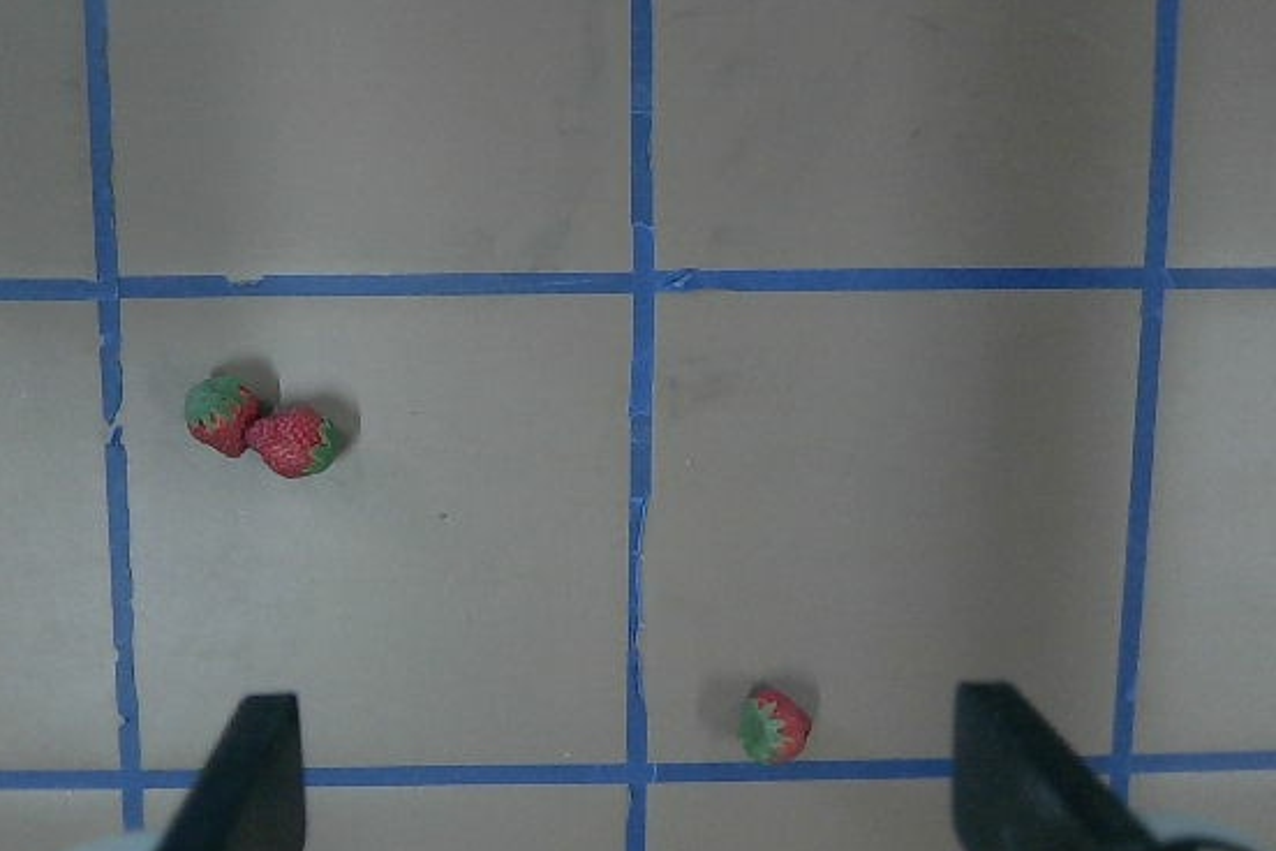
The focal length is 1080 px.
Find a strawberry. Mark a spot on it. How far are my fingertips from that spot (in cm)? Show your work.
Where the fingertips would meet: at (621, 713), depth ≈ 16.0 cm
Strawberry: at (297, 440), depth ≈ 46.6 cm
Forward = object depth - fingertip depth = 46.6 - 16.0 = 30.6 cm
Right of the fingertips ≈ -11.7 cm
Down from the fingertips ≈ -0.8 cm
Straight-line distance = √(forward² + right² + down²) = √(30.6² + (-11.7)² + (-0.8)²) = 32.8 cm
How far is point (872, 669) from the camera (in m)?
0.51
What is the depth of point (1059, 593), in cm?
51.1
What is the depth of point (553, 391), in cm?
49.4
